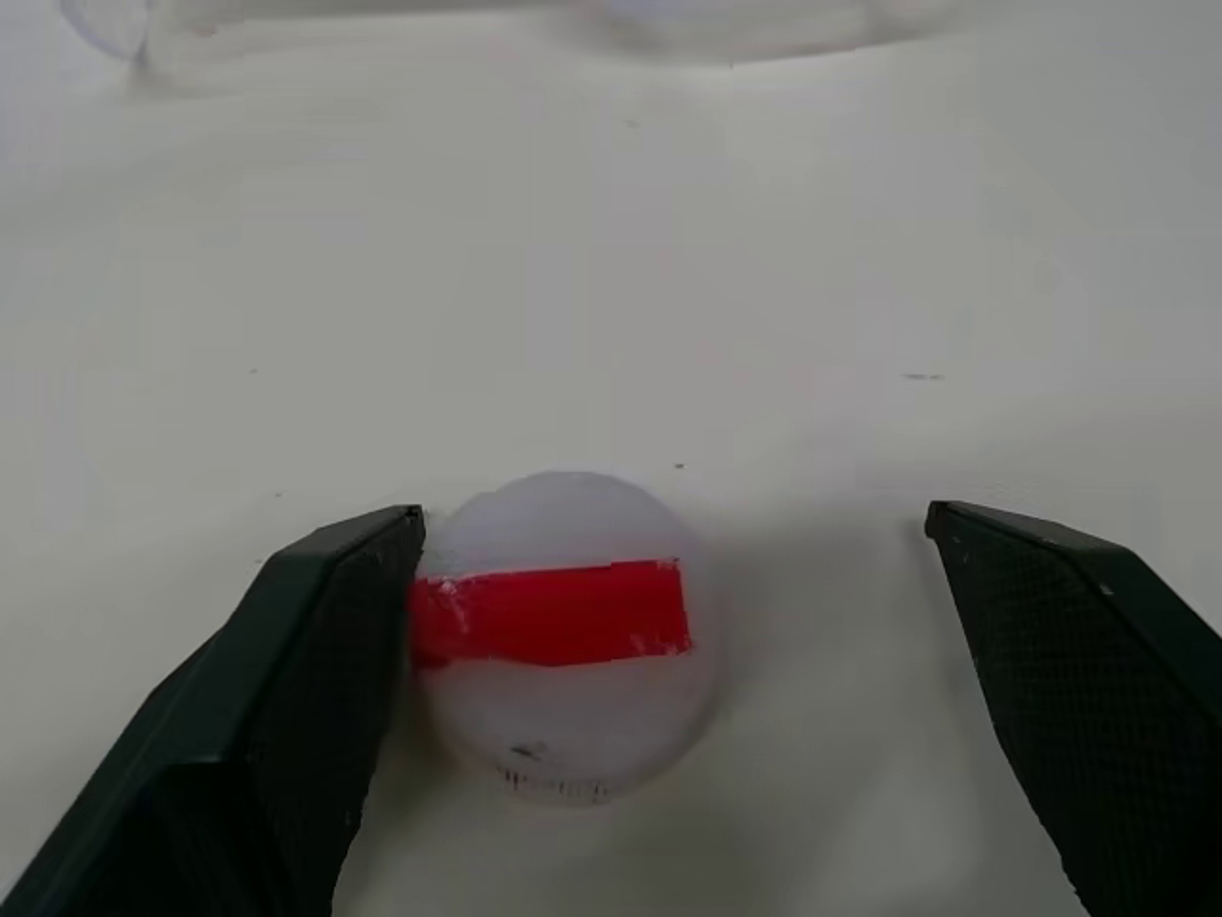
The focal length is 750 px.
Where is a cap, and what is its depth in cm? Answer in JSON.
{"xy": [556, 633], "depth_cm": 8.2}
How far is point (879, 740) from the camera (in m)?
0.092
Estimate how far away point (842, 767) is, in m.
0.090
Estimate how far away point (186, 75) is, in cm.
15.4
